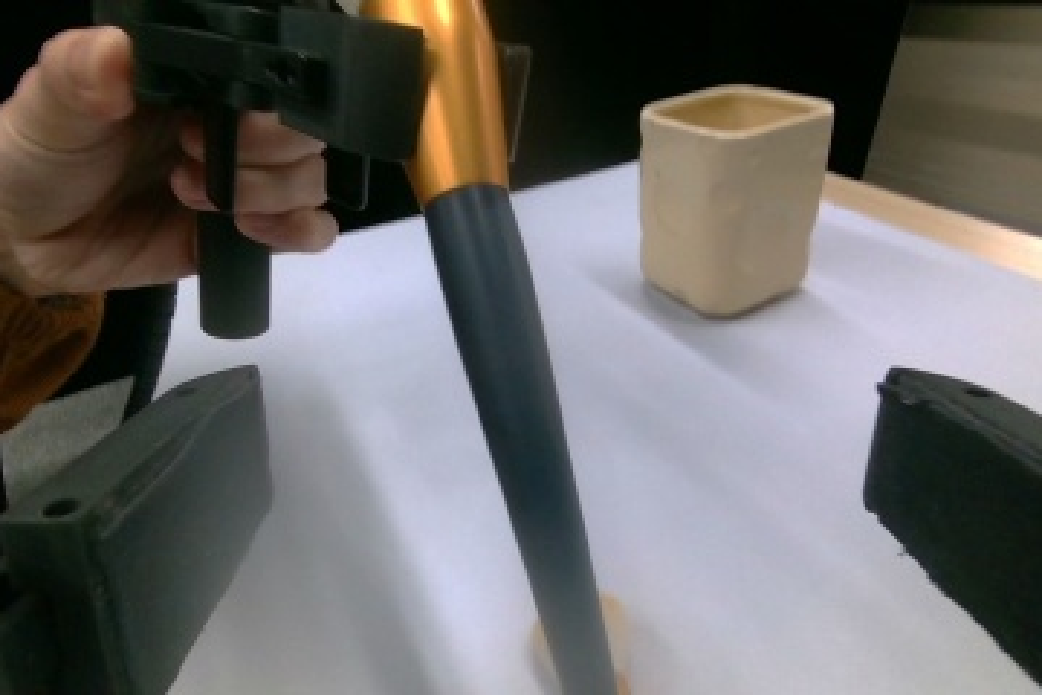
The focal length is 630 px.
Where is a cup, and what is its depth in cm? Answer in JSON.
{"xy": [733, 137], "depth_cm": 30.4}
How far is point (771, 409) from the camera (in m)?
0.298
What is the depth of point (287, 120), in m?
0.127
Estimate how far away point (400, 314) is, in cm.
41.3
